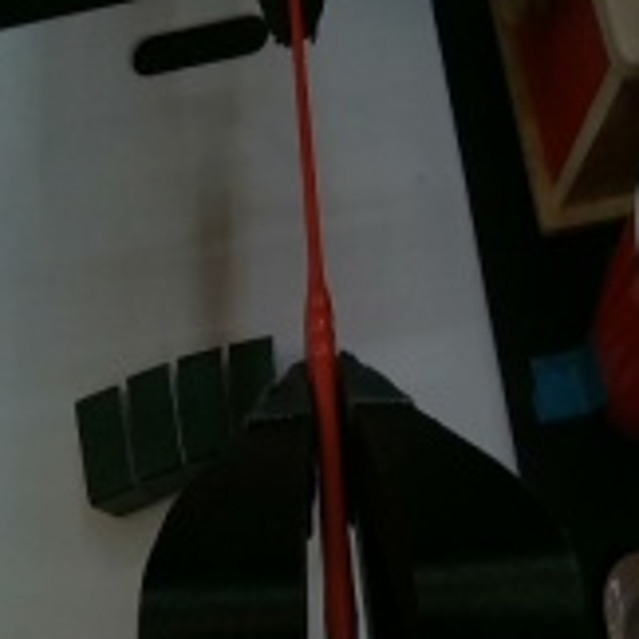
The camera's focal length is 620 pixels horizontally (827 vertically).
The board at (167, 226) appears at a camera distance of 33 centimeters.
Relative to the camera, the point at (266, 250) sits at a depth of 32 centimeters.
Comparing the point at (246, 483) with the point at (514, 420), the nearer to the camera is the point at (246, 483).
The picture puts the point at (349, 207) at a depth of 33 centimeters.
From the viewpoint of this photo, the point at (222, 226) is 33 centimeters away.
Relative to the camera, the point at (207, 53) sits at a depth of 36 centimeters.
